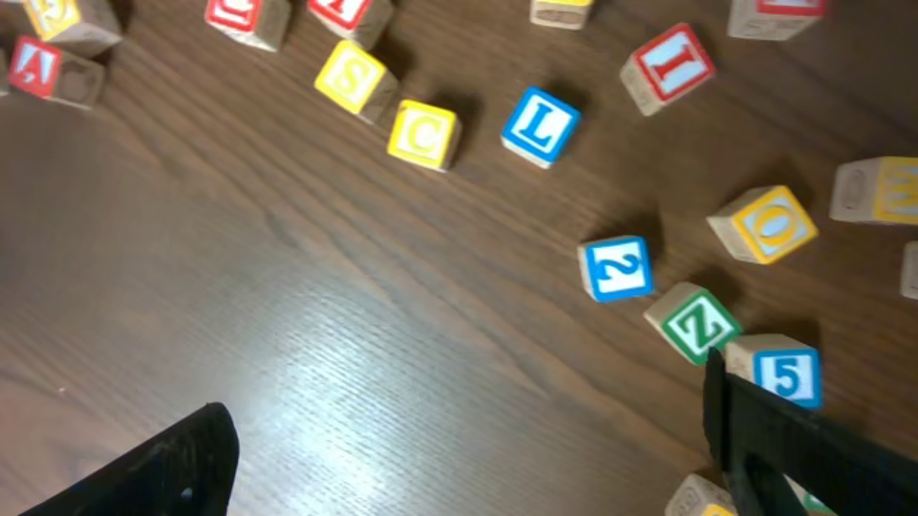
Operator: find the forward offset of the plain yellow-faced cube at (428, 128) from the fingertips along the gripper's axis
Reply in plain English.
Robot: Approximately 17.9 cm.
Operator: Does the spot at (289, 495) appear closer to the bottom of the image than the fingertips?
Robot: Yes.
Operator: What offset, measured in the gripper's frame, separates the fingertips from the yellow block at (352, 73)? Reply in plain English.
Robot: The fingertips need to go 5.6 cm to the left, 5.7 cm up and 19.5 cm forward.
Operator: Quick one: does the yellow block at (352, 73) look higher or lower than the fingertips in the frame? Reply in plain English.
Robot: In the frame, the yellow block at (352, 73) appears higher than the fingertips.
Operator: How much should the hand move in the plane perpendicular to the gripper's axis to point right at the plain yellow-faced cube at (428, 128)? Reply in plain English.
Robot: 1.5 cm to the left and 3.1 cm up should do it.
